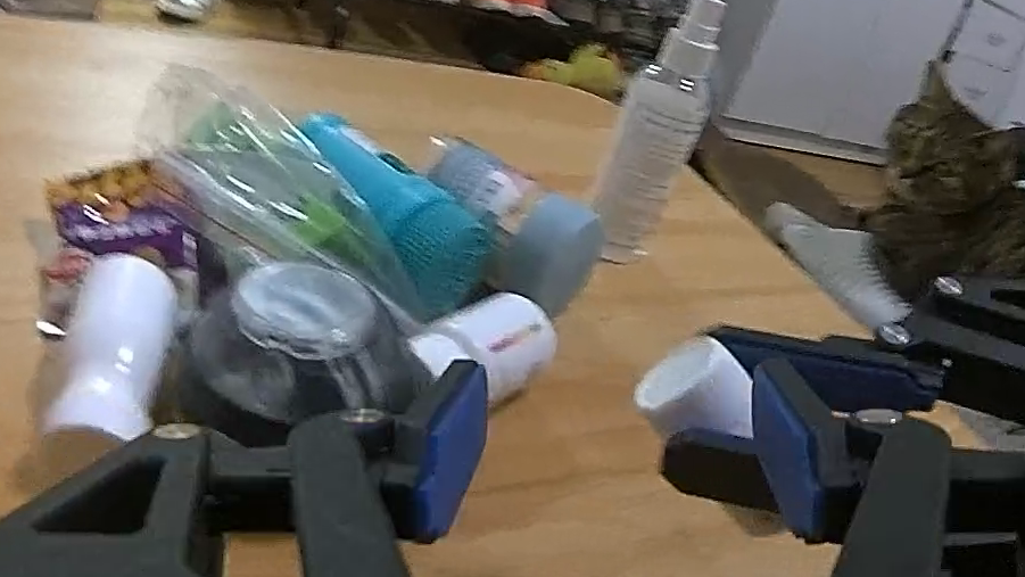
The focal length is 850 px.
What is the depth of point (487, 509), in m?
0.244
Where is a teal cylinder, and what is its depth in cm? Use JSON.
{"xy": [416, 224], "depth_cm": 29.8}
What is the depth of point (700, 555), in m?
0.258
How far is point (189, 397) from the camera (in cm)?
19.1
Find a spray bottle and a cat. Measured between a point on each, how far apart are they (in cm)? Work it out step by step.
Spray bottle: pixel (661, 145), depth: about 39.6 cm
Cat: pixel (985, 202), depth: about 69.0 cm
Gap across the image: about 29.8 cm
Depth gap = 69.0 - 39.6 = 29.4 cm
Straight-line distance = sqrt(gap across the image^2 + depth gap^2) = sqrt(29.8^2 + 29.4^2) = 41.9 cm
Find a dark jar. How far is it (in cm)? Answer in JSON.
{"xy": [303, 351], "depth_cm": 20.0}
